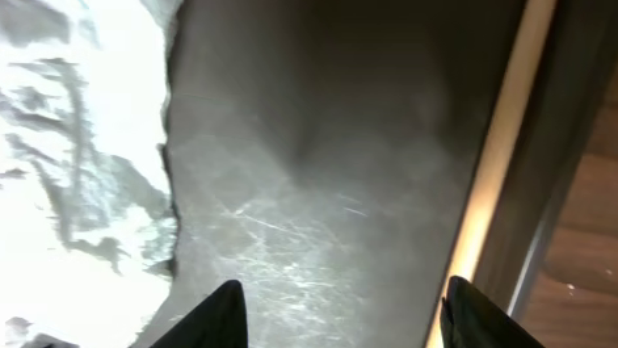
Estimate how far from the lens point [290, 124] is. about 12.2 centimetres
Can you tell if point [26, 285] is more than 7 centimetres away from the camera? yes
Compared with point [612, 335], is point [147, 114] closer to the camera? yes
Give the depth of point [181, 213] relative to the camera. about 13.4 centimetres
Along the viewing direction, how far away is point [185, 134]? about 12.5 centimetres
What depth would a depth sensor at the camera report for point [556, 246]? about 13.3 centimetres
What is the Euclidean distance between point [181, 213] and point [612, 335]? about 15.3 centimetres
